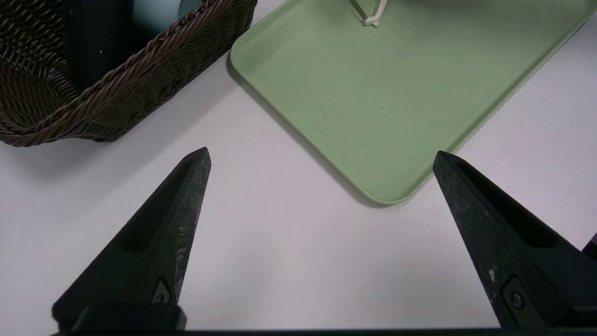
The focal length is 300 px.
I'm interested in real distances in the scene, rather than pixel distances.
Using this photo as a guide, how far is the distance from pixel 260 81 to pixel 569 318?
0.33 m

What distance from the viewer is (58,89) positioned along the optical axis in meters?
0.34

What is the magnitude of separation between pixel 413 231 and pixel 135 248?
0.27 metres

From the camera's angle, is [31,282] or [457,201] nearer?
[457,201]

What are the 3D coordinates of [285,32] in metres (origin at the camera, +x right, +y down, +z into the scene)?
(-0.016, -0.169, 0.369)

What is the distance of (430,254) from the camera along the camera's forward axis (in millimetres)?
283

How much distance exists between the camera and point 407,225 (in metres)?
0.29

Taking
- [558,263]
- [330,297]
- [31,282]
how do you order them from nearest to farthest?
[558,263], [330,297], [31,282]

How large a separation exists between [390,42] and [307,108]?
130 millimetres

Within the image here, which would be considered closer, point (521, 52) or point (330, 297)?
point (330, 297)

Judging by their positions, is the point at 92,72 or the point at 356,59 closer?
the point at 92,72

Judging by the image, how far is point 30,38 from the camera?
1.087 feet

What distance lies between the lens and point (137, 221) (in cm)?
8.1

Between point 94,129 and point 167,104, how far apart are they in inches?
3.37

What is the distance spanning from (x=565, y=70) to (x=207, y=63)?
40.7cm

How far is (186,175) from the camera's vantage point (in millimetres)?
102

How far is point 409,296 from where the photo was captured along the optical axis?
0.27m

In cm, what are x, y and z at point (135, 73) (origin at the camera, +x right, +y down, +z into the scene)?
(-13.7, -8.2, 25.2)

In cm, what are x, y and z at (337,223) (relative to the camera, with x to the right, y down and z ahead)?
(3.9, 5.3, 29.8)

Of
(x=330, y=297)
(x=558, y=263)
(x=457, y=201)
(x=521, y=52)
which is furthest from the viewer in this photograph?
(x=521, y=52)

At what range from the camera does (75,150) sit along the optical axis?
1.123ft

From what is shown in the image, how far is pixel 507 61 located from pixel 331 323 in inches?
13.40

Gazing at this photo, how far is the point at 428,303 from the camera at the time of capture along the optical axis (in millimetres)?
271
